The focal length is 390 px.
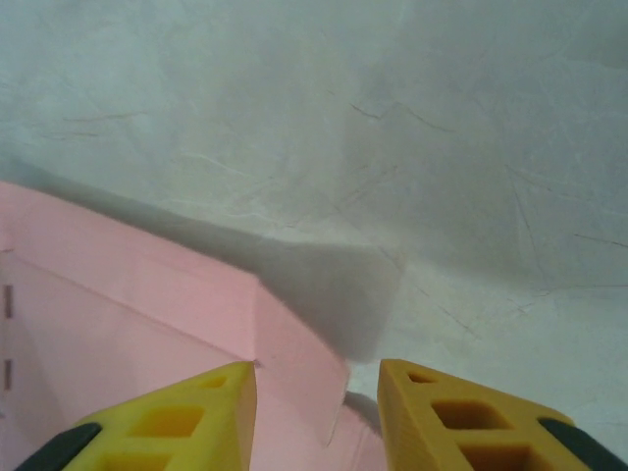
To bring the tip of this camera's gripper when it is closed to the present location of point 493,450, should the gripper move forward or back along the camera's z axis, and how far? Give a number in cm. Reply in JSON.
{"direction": "back", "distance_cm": 3.5}

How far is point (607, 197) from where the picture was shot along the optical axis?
0.331 feet

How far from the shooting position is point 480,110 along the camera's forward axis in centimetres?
10.9

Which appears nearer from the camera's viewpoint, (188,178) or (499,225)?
(499,225)

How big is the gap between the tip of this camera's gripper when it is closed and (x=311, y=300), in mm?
47

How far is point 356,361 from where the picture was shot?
13.4 cm

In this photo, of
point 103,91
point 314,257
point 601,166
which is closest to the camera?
point 601,166

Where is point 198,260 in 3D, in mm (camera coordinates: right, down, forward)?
(-43, 9, 151)

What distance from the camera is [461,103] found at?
0.364 ft

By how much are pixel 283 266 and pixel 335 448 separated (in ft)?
0.232

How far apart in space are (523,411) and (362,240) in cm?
7.2

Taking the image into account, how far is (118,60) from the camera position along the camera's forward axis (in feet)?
0.510

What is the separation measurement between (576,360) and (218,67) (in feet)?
0.489

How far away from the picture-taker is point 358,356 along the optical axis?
13.4 centimetres

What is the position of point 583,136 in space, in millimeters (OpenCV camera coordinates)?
(73, -26, 101)

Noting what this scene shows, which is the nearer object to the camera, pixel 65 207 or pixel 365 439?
pixel 365 439

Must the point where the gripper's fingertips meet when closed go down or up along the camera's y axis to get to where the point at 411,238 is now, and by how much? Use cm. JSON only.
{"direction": "up", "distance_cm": 3.4}

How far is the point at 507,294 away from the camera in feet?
0.372

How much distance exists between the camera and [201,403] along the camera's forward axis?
0.070m

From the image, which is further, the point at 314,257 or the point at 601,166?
the point at 314,257

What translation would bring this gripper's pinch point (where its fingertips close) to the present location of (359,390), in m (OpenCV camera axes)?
(0.016, 0.019, 0.043)

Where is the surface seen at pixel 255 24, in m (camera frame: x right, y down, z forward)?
(-0.018, -0.073, 0.131)

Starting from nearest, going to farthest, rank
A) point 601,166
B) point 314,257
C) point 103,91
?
point 601,166, point 314,257, point 103,91

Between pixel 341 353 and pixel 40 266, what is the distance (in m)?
0.157

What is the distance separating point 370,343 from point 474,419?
0.201 feet

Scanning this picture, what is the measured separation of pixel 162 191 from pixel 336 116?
78 mm

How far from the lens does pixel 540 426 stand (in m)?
0.060
